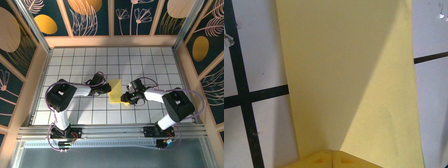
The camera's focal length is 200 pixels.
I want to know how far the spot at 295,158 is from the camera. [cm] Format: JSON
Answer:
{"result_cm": 8}
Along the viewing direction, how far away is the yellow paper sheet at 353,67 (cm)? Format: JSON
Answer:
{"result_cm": 10}
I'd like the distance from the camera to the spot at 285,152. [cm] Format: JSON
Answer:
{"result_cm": 8}
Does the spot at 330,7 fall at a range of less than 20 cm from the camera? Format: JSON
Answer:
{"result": true}
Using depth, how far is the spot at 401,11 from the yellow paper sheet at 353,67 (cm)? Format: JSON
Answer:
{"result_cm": 6}
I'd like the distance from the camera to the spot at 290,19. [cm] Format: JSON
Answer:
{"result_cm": 8}
